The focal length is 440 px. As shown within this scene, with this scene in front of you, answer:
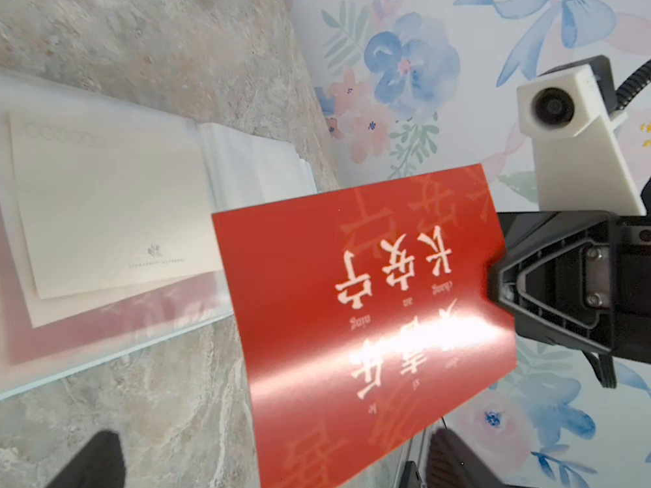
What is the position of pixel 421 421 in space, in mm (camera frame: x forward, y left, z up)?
(182, -36, -63)

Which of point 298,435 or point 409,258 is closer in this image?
point 298,435

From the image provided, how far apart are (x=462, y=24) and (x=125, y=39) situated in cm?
51.9

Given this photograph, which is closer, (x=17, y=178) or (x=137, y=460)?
(x=17, y=178)

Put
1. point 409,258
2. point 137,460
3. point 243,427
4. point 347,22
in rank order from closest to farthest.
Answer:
point 409,258 < point 137,460 < point 243,427 < point 347,22

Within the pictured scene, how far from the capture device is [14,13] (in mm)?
226

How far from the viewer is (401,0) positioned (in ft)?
2.184

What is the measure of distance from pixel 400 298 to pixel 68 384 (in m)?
0.169

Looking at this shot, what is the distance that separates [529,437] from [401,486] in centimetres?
32.5

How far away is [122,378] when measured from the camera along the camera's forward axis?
0.796ft

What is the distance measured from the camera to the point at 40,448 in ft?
0.639

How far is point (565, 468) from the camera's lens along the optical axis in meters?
0.773

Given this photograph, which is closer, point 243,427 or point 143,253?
point 143,253

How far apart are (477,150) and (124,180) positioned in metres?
0.569

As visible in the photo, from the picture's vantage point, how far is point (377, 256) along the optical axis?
0.544 ft

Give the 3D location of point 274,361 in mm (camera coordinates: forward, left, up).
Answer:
(136, 16, -33)

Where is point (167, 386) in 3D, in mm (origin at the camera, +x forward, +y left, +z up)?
(272, 99, -82)

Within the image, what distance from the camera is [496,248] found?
0.712 ft

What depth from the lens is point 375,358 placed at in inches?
6.45

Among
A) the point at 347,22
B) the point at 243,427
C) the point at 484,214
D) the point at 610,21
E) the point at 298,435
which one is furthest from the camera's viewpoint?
the point at 347,22

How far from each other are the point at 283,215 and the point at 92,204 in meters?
0.139

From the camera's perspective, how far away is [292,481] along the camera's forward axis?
0.468 ft

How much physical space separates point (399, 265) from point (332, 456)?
67 millimetres
